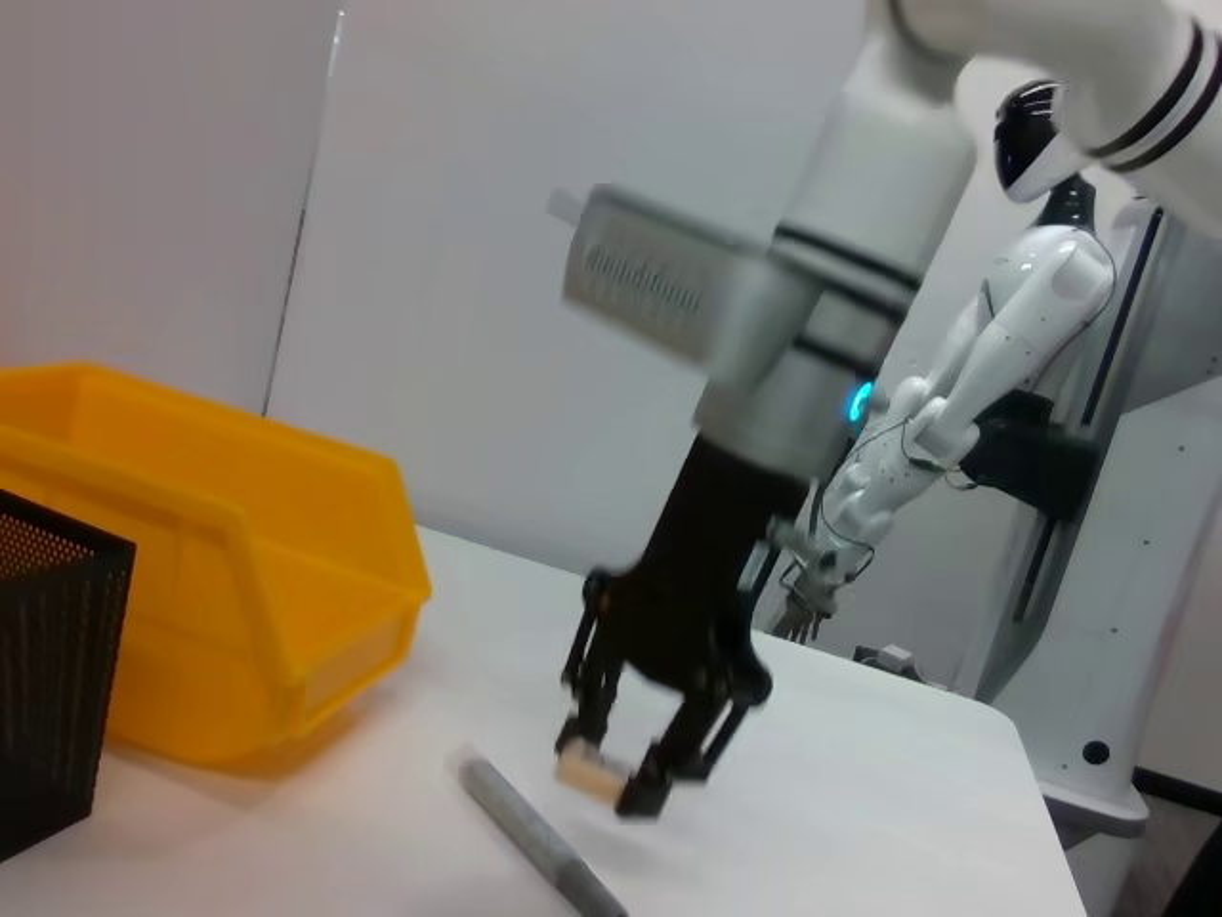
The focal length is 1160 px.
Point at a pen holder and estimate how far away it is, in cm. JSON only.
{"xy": [65, 572], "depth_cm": 38.1}
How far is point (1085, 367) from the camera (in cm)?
204.6
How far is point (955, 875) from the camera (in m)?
0.564
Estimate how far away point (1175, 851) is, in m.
2.575
